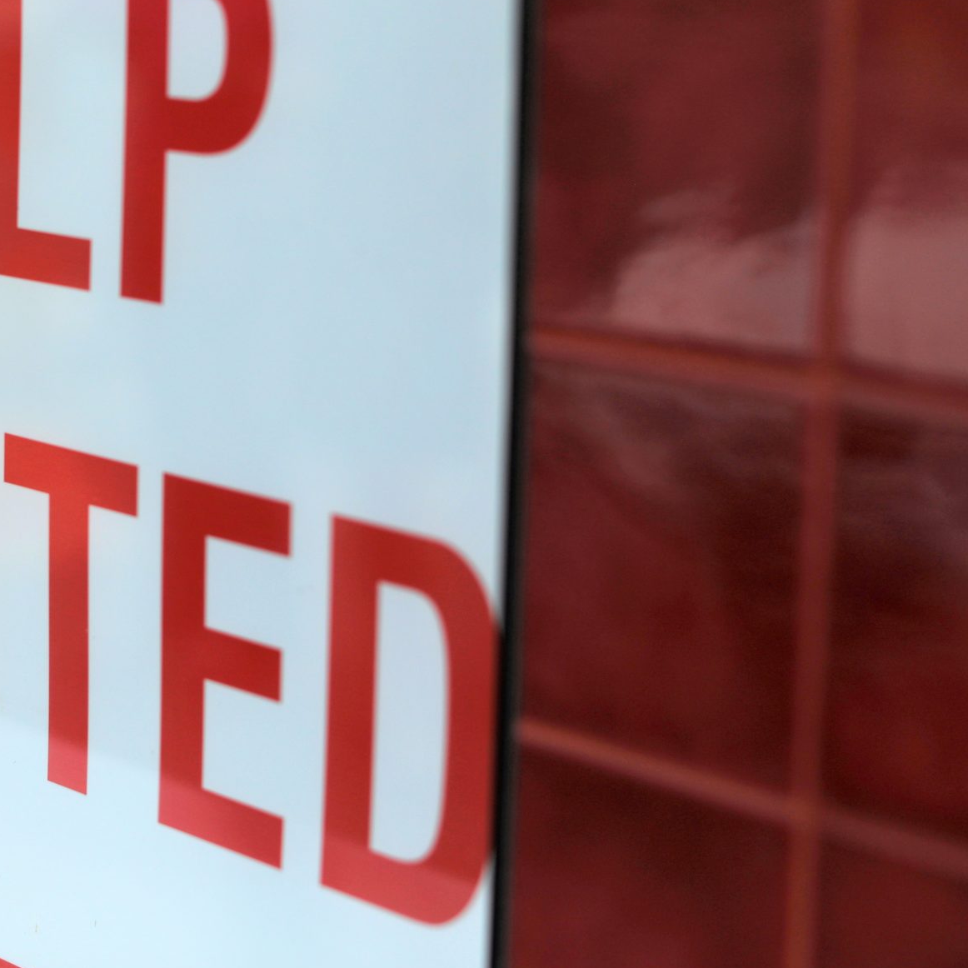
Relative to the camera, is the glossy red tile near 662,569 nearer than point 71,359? Yes
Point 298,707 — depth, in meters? Roughly 0.871 m
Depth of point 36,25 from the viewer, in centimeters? Roughly 91.8 cm
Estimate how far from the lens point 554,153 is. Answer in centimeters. Roughly 78.3 cm
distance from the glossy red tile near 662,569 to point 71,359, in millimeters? Roughly 224 mm
